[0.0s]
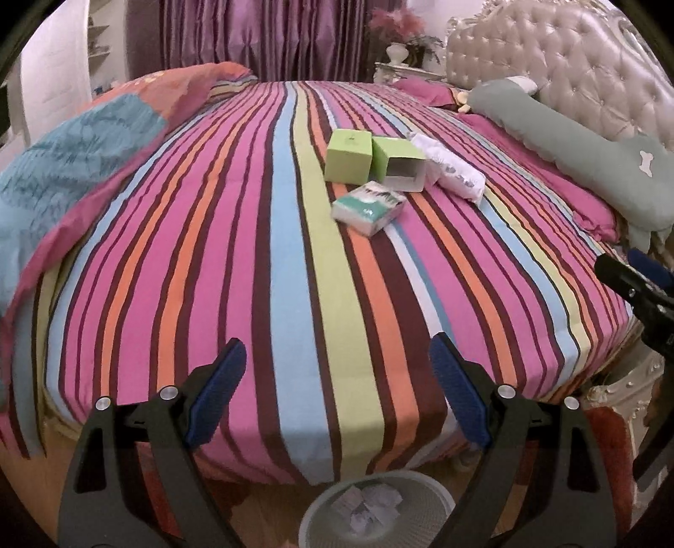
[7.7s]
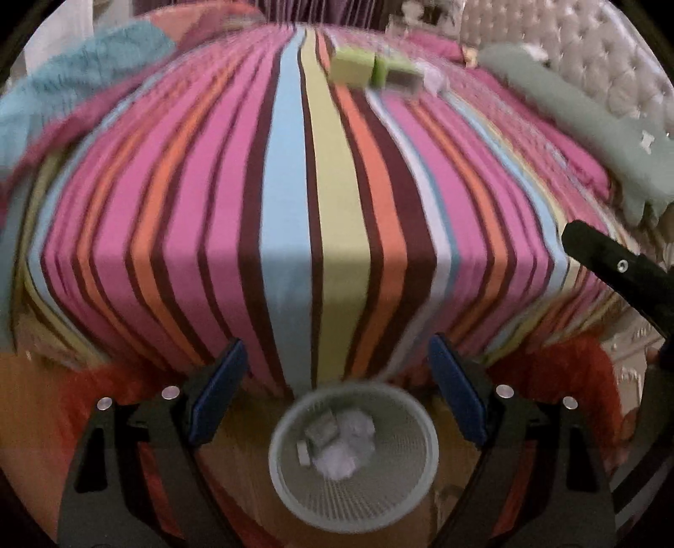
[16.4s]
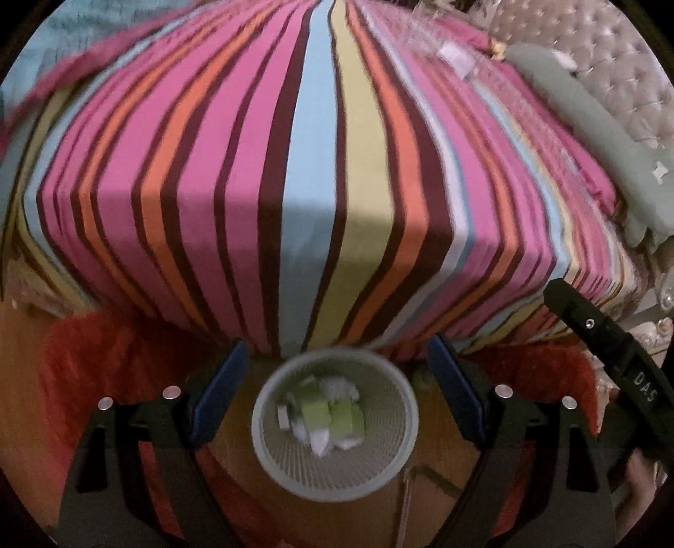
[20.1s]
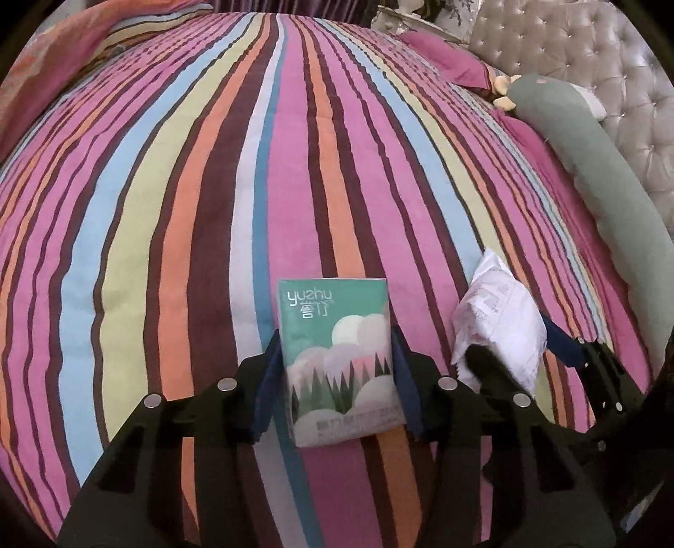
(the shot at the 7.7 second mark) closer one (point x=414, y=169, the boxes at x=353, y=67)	point x=414, y=169
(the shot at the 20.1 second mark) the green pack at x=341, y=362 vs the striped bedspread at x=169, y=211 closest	the green pack
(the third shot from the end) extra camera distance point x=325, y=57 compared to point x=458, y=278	7.9 in
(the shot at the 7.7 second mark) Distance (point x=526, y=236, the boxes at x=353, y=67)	11.6 in
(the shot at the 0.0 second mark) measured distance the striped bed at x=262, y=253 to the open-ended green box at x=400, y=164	8.0 in
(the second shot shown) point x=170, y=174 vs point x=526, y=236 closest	point x=170, y=174
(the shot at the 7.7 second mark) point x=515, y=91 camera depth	19.3 in
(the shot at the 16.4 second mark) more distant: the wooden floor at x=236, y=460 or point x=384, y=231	the wooden floor at x=236, y=460
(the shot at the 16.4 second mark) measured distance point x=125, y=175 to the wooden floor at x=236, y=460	22.9 in
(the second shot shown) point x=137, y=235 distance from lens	5.5 in
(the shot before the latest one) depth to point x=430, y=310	9.6 in
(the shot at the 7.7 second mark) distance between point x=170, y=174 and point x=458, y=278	9.4 in
